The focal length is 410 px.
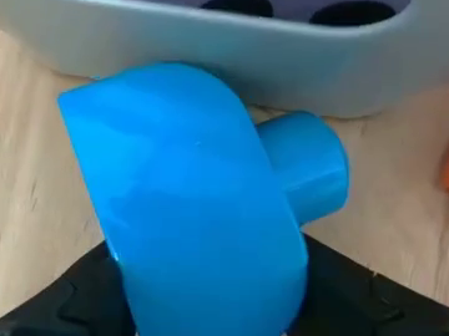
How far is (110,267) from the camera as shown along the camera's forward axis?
0.075 metres

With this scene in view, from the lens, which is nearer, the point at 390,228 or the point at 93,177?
the point at 93,177

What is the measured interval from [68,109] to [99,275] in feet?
0.121

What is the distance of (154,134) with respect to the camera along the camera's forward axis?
0.274 feet

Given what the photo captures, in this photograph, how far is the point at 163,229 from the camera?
0.258 feet

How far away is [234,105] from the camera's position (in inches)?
3.45

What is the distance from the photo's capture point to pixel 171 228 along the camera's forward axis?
0.079 metres

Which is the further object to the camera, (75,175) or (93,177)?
(75,175)

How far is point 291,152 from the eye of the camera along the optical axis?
9.8cm

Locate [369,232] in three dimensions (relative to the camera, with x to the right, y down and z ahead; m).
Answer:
(0.039, 0.018, 0.117)

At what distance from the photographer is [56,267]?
0.355ft

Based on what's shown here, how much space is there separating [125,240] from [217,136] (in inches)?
1.13

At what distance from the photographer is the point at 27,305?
0.198ft

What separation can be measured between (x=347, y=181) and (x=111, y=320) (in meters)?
0.063

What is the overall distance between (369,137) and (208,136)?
2.22 inches

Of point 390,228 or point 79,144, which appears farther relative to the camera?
point 390,228

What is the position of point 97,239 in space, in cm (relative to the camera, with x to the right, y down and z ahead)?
(-3.6, 2.0, 11.0)

